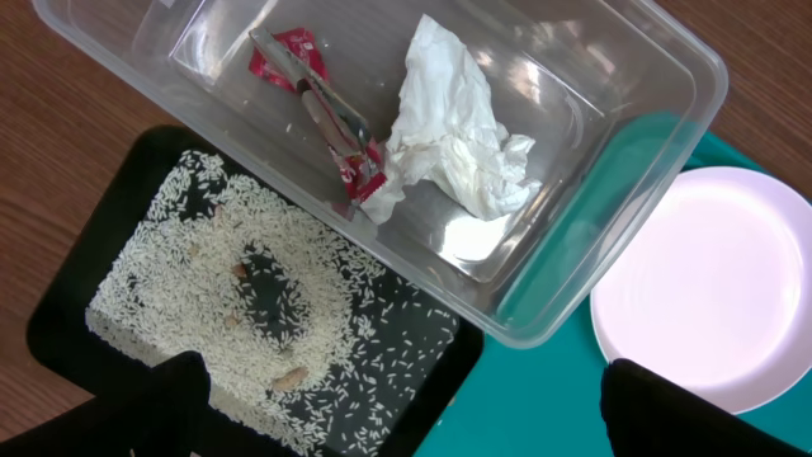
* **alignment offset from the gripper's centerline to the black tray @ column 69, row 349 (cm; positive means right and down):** (-25, 14)
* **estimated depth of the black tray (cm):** 30
